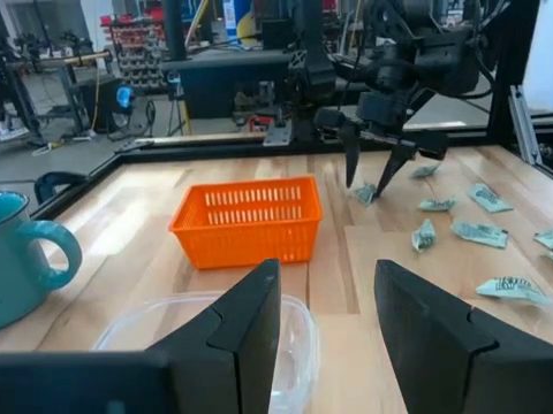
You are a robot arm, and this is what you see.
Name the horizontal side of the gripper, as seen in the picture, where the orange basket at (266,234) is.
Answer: left
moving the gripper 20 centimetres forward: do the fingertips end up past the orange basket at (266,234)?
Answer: no
